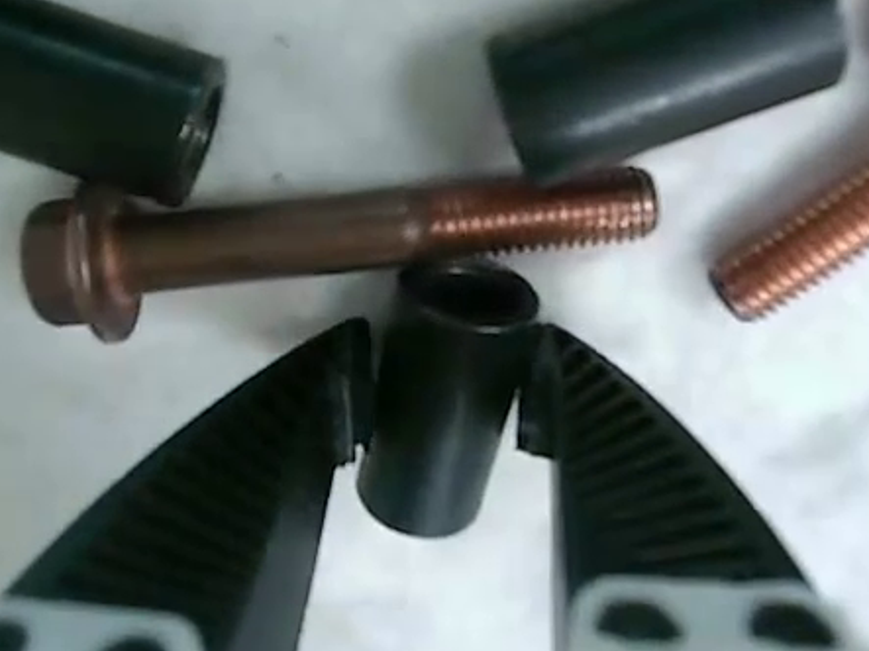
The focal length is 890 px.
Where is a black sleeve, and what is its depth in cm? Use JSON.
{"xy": [448, 393], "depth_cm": 11.5}
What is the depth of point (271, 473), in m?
0.099
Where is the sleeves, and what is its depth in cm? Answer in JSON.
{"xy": [669, 53], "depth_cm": 9.9}
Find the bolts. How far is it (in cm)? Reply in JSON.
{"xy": [338, 238], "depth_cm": 11.5}
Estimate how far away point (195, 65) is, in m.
0.106
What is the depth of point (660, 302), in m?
0.123
